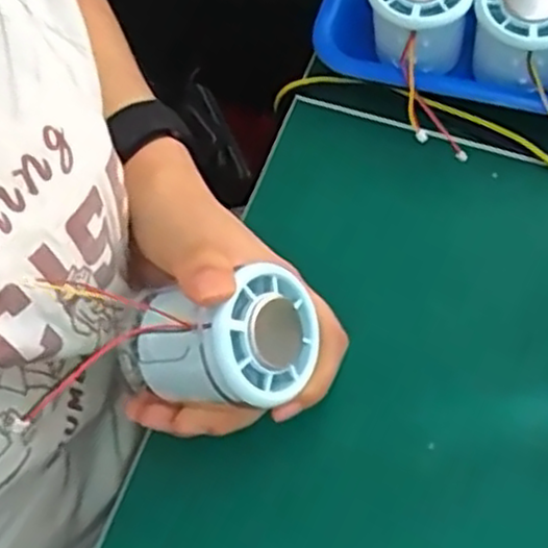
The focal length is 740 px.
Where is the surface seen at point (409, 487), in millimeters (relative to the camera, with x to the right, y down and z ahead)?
(76, 117, 414)

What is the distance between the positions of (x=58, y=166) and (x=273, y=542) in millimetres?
284

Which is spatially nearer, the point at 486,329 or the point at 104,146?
the point at 104,146

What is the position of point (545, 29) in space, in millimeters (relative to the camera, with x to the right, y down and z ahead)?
(135, -122, 352)

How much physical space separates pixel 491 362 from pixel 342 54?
0.182 m

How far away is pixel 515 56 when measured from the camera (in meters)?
0.360

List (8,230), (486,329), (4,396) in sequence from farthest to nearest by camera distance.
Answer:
(486,329), (4,396), (8,230)

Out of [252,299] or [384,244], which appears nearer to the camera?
[252,299]

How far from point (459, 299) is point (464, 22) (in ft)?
0.479

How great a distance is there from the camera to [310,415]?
444 mm

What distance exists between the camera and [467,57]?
0.393 metres

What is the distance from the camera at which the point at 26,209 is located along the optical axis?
27.6cm

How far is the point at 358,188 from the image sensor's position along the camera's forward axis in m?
0.416

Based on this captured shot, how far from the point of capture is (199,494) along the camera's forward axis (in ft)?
1.587

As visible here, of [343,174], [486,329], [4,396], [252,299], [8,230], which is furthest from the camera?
[343,174]

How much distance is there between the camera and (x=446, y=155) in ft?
1.318

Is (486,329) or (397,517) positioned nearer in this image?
(486,329)

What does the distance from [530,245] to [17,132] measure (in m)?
0.249

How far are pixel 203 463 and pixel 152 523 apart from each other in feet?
0.168

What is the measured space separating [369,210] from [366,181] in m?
0.017

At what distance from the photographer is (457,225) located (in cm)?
39.1

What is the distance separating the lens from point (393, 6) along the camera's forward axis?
0.370 meters

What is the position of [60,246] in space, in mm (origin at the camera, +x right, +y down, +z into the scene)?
(-79, -11, 292)
